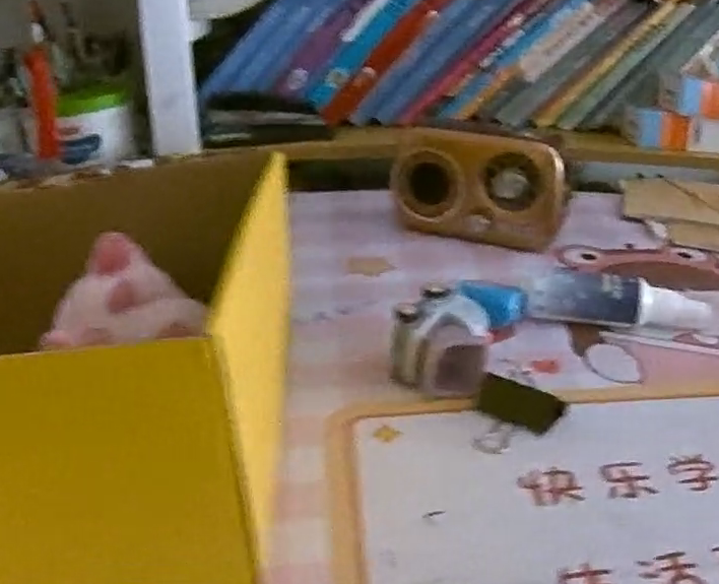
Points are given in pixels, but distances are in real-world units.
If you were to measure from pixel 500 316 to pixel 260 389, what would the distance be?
0.19m

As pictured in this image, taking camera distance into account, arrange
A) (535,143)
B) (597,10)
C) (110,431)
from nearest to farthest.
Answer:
1. (110,431)
2. (535,143)
3. (597,10)

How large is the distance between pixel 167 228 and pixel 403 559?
0.23m

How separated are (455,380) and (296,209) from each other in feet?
1.07

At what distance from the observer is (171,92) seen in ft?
2.24

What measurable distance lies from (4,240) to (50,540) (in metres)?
0.23

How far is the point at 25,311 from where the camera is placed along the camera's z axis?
440 millimetres

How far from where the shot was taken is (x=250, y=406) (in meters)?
0.28

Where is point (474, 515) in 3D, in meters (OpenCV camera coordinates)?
(0.049, 0.096, 0.314)

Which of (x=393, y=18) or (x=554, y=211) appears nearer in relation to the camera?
(x=554, y=211)

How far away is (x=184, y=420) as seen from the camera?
232mm

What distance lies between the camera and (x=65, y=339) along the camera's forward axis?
0.37 m

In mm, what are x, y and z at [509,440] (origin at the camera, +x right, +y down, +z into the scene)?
(73, 72, 361)

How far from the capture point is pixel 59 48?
2.777 ft

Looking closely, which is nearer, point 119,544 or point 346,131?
point 119,544

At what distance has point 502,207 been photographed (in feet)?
1.86

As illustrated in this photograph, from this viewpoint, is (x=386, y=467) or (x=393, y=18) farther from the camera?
(x=393, y=18)

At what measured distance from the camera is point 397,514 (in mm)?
316

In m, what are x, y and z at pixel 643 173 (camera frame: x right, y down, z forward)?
(0.289, -0.133, 0.748)

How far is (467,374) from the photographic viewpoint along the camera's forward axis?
1.275 ft

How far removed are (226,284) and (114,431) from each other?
0.198ft

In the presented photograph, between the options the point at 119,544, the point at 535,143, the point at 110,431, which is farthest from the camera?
the point at 535,143

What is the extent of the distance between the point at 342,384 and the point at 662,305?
207 mm
